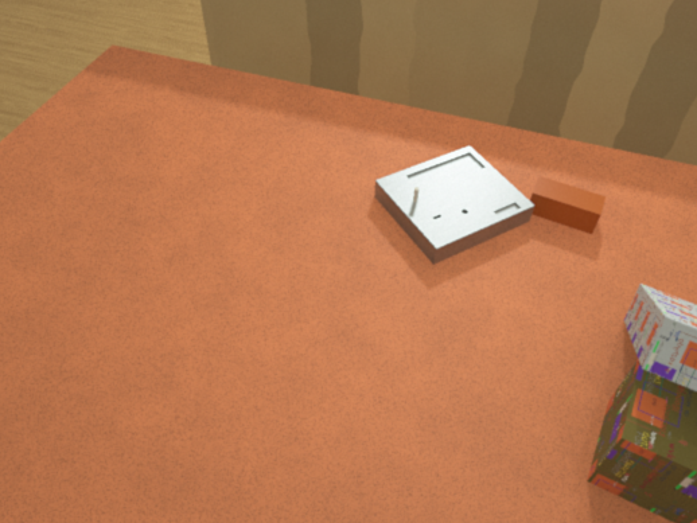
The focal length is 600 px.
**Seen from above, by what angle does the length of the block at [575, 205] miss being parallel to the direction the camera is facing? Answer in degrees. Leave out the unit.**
65

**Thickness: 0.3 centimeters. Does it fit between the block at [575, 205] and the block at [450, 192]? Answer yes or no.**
Yes

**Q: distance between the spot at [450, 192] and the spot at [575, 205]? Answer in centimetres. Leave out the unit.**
16.5

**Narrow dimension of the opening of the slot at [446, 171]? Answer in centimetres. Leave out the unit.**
3.8

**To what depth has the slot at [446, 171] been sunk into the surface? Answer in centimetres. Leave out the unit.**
0.4

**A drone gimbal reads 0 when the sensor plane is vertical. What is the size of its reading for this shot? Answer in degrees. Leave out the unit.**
49

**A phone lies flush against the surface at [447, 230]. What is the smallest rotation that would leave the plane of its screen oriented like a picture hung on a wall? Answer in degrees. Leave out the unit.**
90

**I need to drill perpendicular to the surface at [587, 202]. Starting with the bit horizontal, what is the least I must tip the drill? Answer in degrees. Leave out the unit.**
89

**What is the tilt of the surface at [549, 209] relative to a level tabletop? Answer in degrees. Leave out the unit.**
90

